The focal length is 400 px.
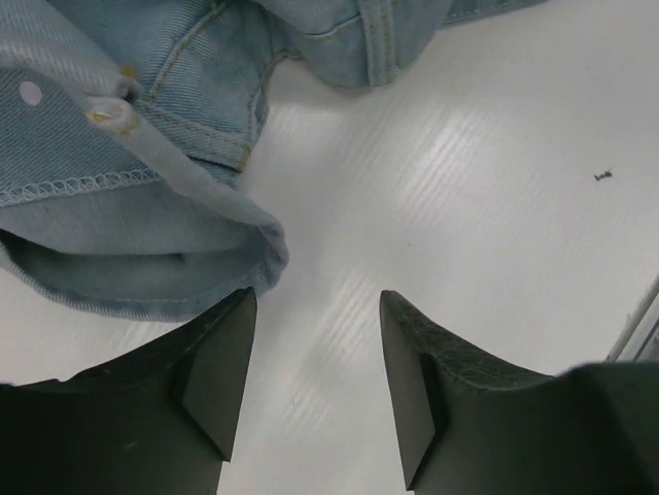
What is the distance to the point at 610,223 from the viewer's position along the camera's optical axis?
23.9 cm

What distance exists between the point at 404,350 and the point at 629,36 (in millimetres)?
245

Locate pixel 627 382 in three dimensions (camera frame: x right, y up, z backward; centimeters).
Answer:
(2.4, -1.1, -3.3)

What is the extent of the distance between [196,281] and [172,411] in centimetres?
10.9

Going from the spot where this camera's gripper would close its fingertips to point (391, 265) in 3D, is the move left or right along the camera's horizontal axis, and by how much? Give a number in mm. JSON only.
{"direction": "right", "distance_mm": 38}

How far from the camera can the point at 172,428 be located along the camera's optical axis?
0.077 meters

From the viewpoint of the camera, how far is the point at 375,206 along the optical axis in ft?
0.701

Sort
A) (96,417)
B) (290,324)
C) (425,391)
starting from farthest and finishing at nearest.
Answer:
(290,324), (425,391), (96,417)

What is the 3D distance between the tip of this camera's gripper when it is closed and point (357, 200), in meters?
0.079

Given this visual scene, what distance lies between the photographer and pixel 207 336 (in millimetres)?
98

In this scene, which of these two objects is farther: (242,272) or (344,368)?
(344,368)

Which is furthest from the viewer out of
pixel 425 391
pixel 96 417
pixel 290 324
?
pixel 290 324

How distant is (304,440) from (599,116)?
0.820 ft

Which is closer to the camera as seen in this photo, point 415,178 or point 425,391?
point 425,391

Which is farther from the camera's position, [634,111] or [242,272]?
[634,111]

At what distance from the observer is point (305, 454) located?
22.3cm

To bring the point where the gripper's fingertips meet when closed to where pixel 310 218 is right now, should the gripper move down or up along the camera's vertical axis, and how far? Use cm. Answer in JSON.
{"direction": "up", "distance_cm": 3.4}

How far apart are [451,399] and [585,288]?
0.723ft

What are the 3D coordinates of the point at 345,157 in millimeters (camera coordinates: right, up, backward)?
(7, 50, -208)

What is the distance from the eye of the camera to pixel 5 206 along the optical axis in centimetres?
13.2

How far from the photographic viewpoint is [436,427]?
0.075 meters

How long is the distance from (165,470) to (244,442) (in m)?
0.156

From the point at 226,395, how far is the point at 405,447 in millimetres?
51

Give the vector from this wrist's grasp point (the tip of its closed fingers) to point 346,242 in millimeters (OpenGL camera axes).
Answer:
(13, 22, -64)

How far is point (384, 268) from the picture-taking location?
21.9 centimetres

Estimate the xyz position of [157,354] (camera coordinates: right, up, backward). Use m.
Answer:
(-0.038, -0.022, -0.086)

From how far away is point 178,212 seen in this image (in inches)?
6.09
